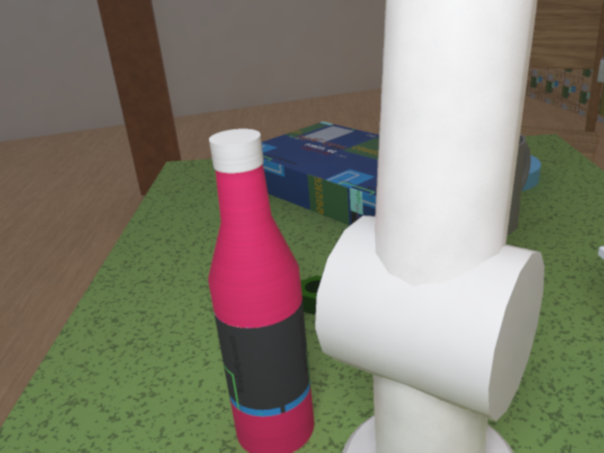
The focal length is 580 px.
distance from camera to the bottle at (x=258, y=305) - 0.360 m
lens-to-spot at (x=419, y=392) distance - 0.292 m
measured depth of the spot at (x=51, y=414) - 0.480 m
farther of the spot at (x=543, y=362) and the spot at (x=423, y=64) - the spot at (x=543, y=362)
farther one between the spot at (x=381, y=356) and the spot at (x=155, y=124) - the spot at (x=155, y=124)
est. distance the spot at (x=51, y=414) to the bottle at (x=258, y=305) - 0.237 m
